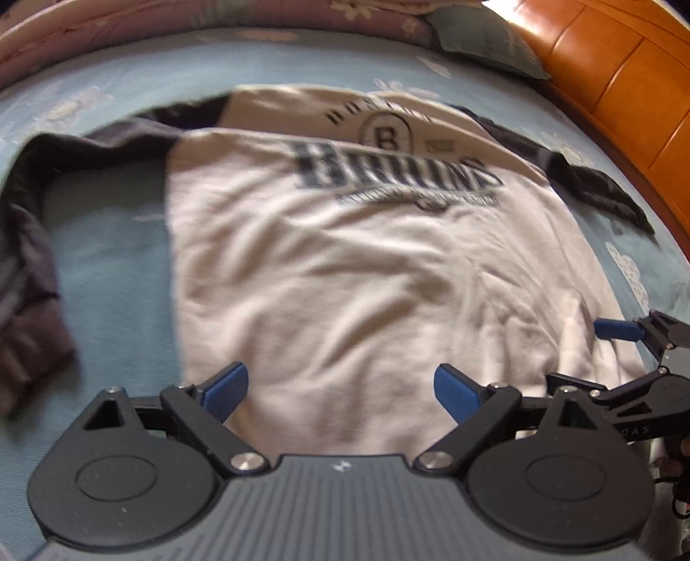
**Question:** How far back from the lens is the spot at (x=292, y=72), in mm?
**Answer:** about 414 mm

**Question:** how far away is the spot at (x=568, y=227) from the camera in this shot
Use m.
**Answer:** about 0.312 m

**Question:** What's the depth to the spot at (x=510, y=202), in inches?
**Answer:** about 12.0 in

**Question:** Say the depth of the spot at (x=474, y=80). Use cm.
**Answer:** about 62.1 cm

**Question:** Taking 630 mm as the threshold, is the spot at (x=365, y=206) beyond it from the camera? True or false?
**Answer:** false

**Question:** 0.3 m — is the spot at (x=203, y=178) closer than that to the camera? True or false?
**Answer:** true

